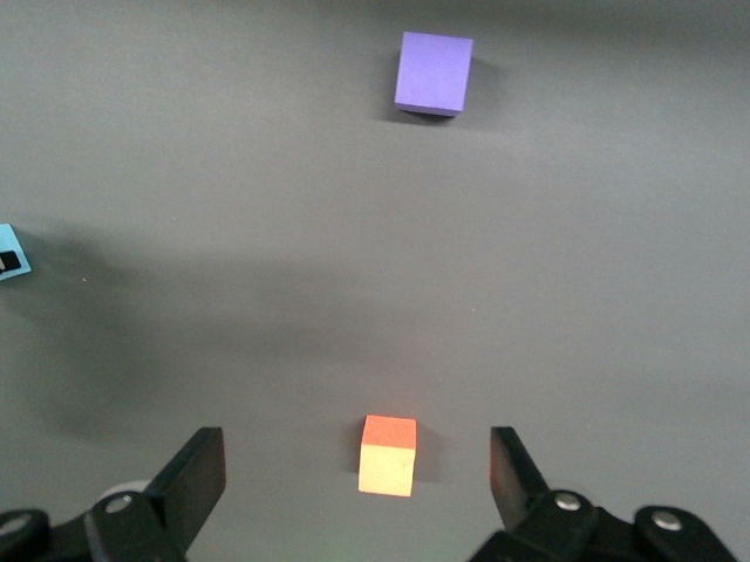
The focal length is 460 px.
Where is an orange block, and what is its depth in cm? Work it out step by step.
Pixel: (388, 454)
Endpoints: (384, 494), (391, 417)
Size in pixels = sqrt((391 - 384)^2 + (494 - 417)^2) = 77 px
Physical size ≈ 8.6 cm
Distance = focal length * physical size / size in pixels = 460 * 8.6 / 77 = 51.4 cm
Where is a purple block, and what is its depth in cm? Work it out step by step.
Pixel: (433, 73)
Endpoints: (397, 69), (468, 79)
Size in pixels = sqrt((468 - 397)^2 + (79 - 69)^2) = 72 px
Physical size ≈ 6.3 cm
Distance = focal length * physical size / size in pixels = 460 * 6.3 / 72 = 40.2 cm
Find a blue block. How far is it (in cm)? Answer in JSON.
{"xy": [11, 245], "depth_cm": 52.9}
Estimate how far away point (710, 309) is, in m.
0.494
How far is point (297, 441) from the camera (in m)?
0.577
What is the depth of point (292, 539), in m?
0.616
